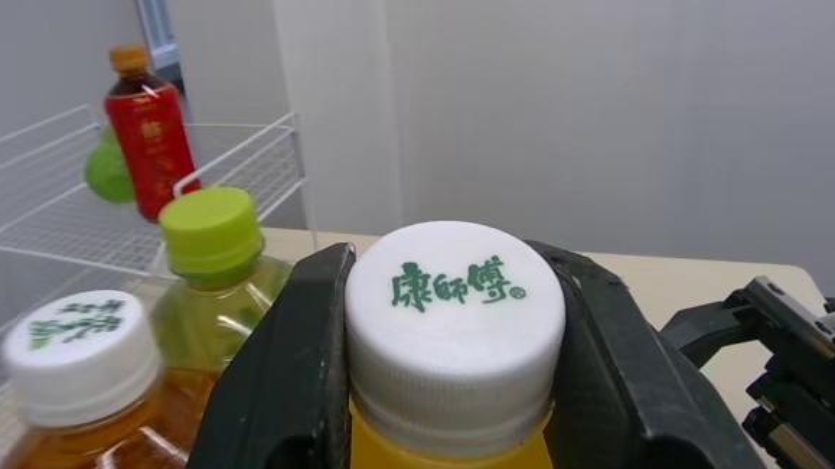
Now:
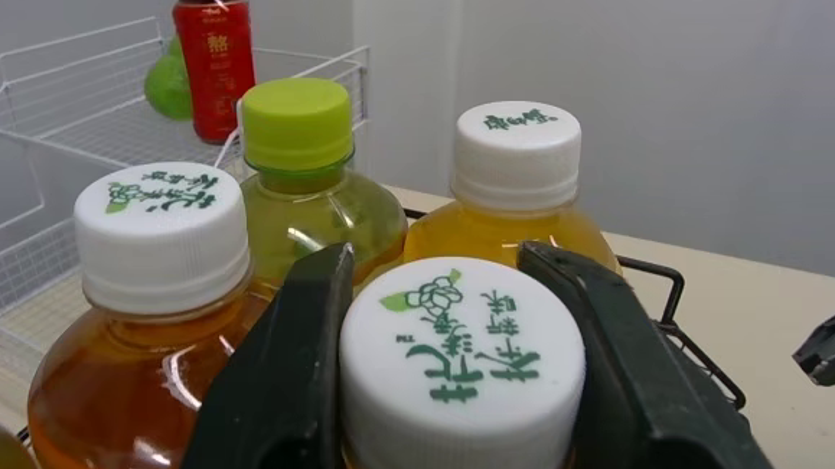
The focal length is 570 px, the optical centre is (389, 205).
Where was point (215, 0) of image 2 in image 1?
[144, 88]
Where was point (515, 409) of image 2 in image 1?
moved
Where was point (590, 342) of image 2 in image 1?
on the gripper
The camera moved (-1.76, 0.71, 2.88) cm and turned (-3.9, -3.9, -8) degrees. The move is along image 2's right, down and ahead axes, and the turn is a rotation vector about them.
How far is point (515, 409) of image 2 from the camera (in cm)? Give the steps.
Match in image 1: it moved, so can't triangulate
Depth by eye ≈ 6.2 cm
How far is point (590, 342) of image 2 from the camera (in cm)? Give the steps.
Match in image 1: it moves with the camera, so can't triangulate
Depth by eye ≈ 7.0 cm
